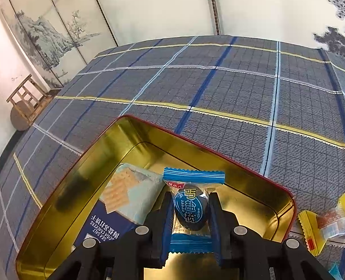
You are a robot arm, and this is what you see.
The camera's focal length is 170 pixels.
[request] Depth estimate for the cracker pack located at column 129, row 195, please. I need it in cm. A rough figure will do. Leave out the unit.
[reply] 15
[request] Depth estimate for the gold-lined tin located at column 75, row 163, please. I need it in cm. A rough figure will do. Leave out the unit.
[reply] 15
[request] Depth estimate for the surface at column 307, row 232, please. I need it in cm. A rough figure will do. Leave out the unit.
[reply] 9
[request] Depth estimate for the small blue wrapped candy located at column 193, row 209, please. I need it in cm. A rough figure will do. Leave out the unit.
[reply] 11
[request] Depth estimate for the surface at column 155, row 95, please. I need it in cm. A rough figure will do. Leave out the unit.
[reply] 27
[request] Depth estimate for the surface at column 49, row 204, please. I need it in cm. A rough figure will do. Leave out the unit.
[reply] 14
